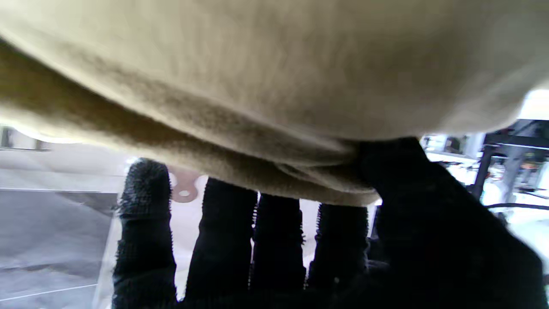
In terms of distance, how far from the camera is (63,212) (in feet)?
1.259

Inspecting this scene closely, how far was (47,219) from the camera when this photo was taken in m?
0.372

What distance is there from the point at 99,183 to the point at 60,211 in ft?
0.225

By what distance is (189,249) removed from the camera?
1.785 ft

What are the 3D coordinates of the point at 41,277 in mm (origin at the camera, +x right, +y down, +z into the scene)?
(-371, 197, 376)

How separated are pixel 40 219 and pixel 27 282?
104mm

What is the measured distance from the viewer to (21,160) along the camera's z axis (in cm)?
34.6

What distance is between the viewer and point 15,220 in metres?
0.349

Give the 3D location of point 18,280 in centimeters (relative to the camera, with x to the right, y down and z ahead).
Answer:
(-39.2, 19.3, 35.8)

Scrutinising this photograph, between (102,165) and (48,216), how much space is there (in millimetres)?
108

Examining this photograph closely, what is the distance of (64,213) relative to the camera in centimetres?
38.5

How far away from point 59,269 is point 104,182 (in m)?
0.159

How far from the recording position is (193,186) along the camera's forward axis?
0.529 m

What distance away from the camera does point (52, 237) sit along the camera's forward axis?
14.90 inches

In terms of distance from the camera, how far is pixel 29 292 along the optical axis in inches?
14.50

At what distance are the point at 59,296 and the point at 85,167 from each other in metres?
0.228

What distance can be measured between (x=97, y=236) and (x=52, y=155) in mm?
159

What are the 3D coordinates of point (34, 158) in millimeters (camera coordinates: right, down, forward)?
(-359, 1, 355)
